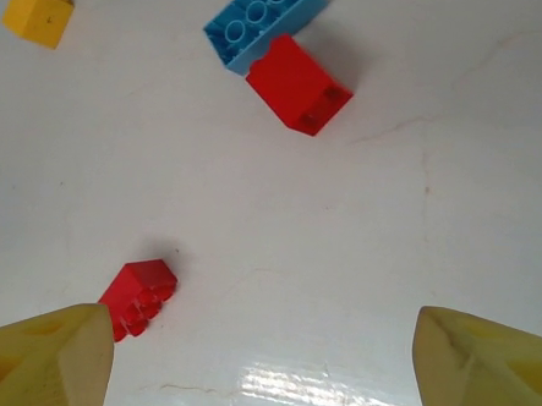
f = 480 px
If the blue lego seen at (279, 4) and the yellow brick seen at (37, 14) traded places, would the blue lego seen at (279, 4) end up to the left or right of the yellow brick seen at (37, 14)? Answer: Left
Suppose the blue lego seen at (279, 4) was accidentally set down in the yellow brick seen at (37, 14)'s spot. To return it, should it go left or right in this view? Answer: Right
